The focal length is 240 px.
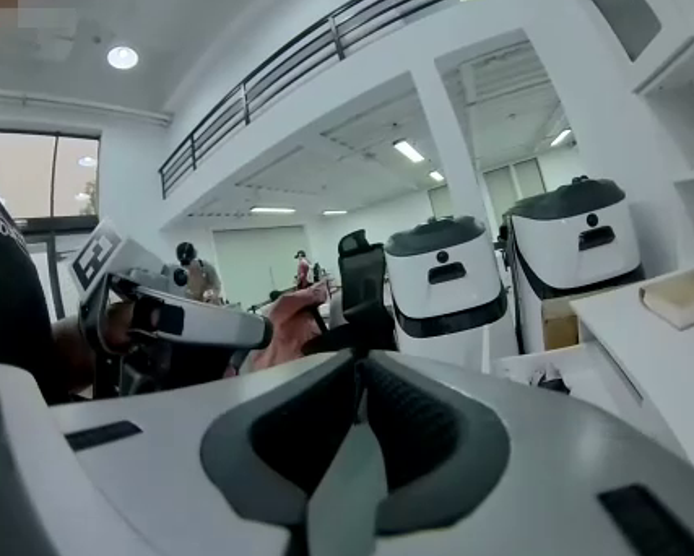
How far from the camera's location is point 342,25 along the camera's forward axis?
1.859 metres

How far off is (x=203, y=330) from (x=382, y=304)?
5.401 ft

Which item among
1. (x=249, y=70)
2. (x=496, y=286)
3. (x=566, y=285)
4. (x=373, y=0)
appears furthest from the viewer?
(x=249, y=70)

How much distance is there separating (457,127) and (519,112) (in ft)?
10.527

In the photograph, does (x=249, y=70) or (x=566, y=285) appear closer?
(x=566, y=285)

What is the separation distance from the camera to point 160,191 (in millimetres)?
4252

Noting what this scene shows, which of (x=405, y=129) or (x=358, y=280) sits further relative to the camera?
(x=405, y=129)

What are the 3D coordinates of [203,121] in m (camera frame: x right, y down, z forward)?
(-2.469, -2.520, 3.263)

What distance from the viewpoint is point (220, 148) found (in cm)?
291.0

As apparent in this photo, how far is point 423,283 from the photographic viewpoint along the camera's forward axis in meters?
1.104

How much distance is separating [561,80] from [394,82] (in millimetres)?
1366

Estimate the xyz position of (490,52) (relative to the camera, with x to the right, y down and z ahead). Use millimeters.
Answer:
(1250, -1894, 1361)

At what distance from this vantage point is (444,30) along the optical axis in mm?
1301

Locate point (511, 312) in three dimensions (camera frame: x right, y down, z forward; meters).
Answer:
(0.804, 0.200, 1.088)

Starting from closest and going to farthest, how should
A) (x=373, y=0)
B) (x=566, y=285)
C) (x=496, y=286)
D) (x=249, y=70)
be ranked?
(x=566, y=285) → (x=496, y=286) → (x=373, y=0) → (x=249, y=70)

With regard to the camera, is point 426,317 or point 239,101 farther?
point 239,101

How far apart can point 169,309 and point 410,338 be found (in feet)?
3.814

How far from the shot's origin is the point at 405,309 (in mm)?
1183

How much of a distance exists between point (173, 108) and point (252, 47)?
9.055ft

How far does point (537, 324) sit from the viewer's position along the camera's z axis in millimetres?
983

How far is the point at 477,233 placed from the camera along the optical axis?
3.378 ft

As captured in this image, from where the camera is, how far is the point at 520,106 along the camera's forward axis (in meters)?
2.866

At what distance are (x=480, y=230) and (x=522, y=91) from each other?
10.702ft
